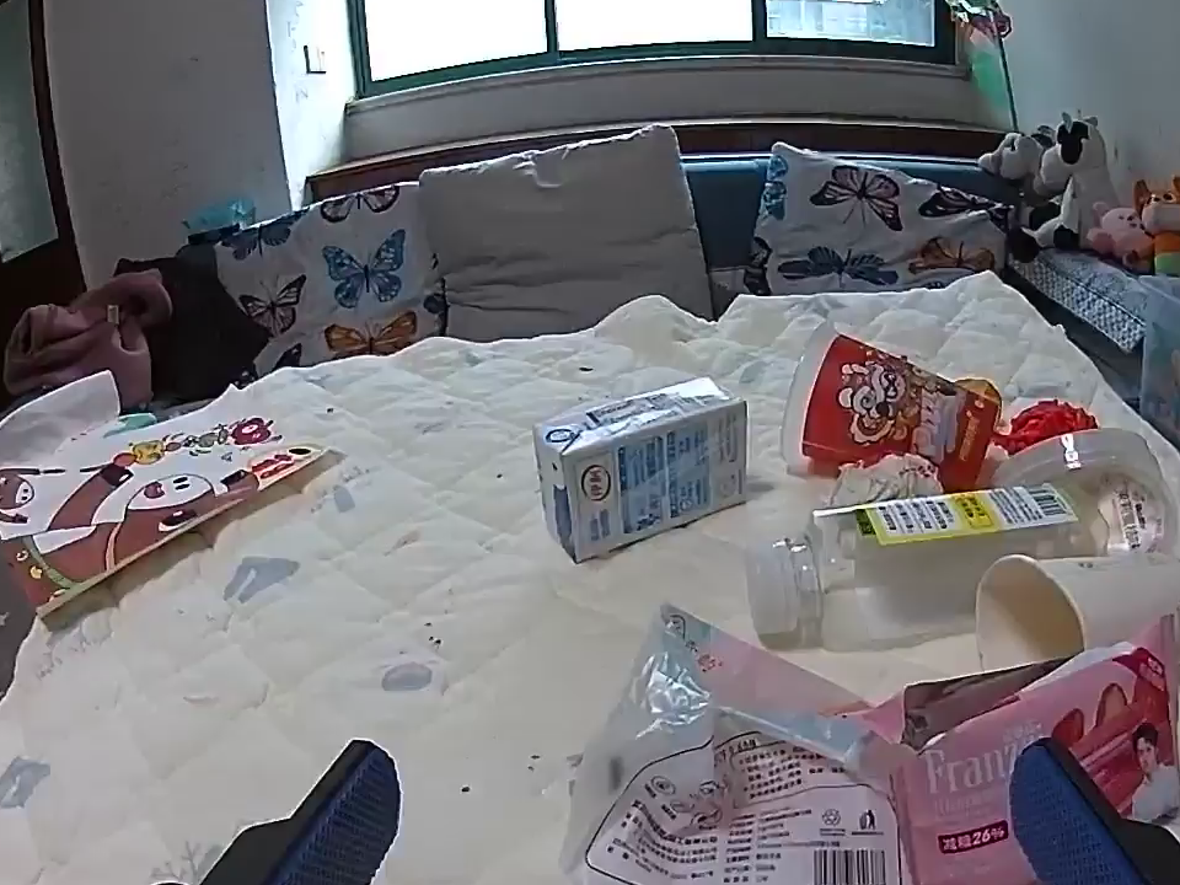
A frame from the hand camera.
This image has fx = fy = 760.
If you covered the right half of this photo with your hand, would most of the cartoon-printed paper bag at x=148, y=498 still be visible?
yes
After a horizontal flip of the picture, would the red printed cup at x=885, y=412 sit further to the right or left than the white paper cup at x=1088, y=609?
right
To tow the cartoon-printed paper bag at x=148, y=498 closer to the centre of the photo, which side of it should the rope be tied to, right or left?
right
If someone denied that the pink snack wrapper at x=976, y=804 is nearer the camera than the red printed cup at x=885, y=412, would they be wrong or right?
wrong
